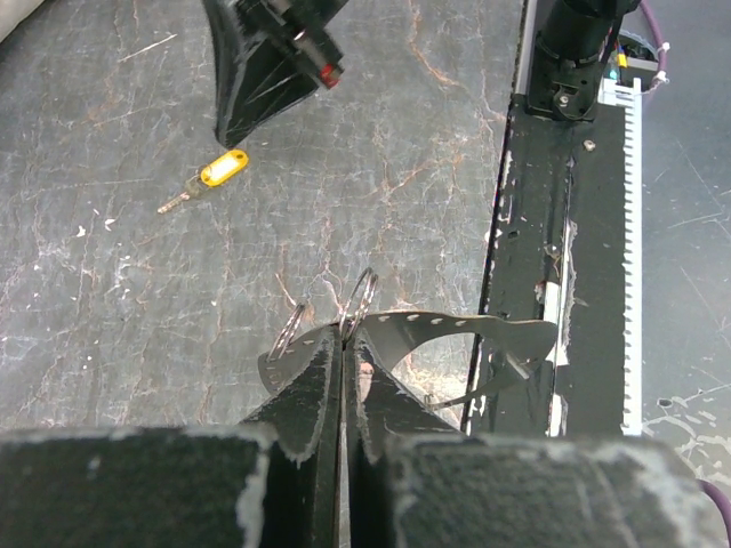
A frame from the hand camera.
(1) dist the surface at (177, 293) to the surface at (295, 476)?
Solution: 38.8 cm.
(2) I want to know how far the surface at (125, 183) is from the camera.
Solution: 44.7 cm.
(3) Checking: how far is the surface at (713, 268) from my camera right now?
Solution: 43.1 cm.
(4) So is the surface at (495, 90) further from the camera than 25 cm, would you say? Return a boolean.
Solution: True
